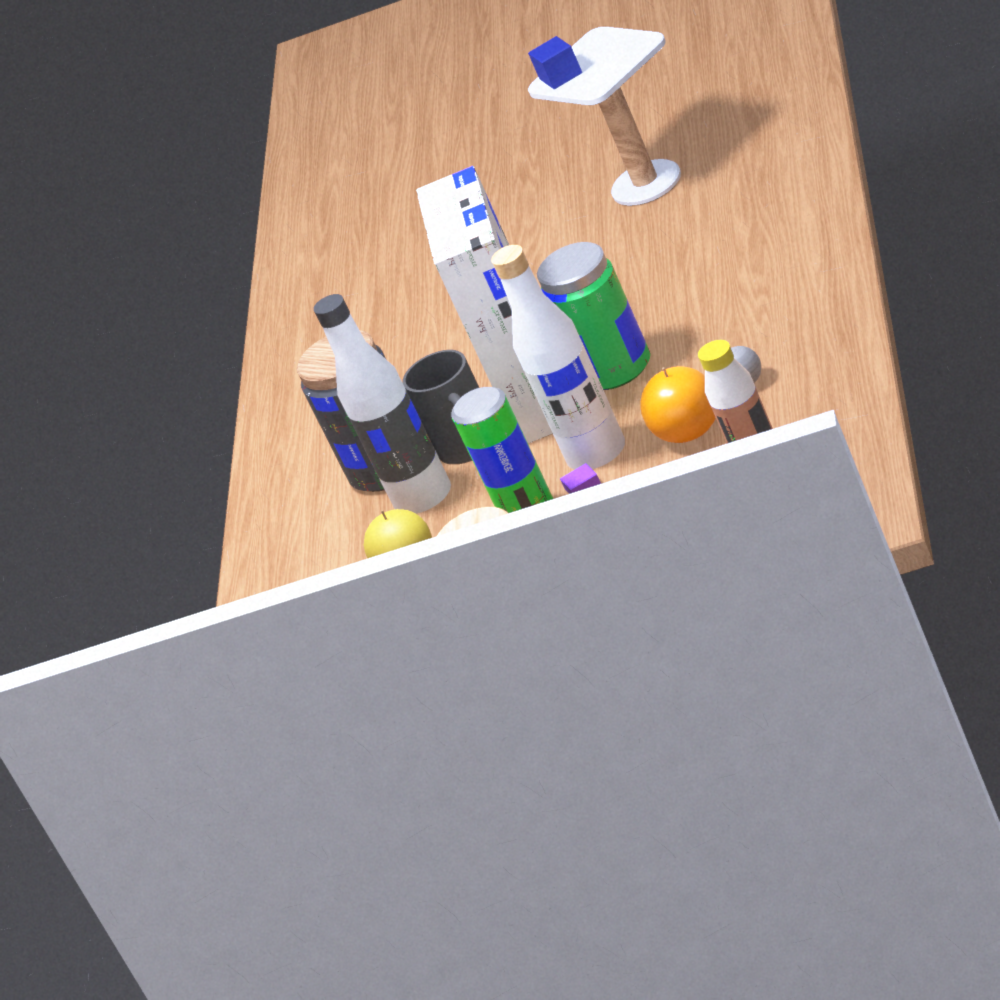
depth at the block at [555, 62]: 3.57 meters
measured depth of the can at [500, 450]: 3.21 meters
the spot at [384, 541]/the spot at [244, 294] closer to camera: the spot at [384, 541]
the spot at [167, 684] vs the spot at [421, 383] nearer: the spot at [167, 684]
